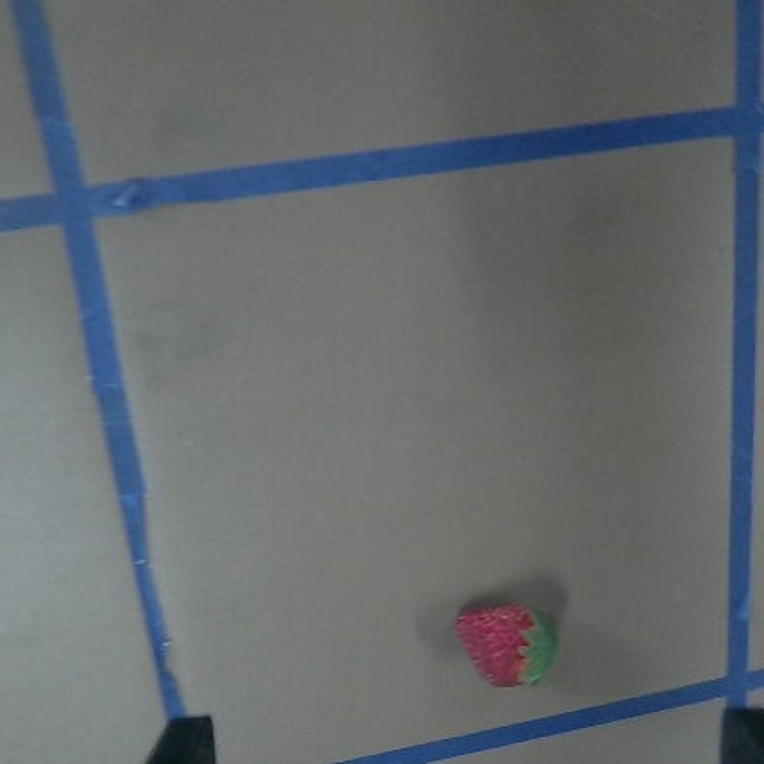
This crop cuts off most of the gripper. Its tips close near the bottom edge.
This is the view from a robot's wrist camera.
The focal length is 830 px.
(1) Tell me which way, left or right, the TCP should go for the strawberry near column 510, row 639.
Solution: Right.
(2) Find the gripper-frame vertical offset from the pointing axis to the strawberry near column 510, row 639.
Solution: Down by 0.038 m.
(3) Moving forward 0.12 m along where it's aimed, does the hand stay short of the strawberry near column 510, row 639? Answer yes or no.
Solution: Yes.
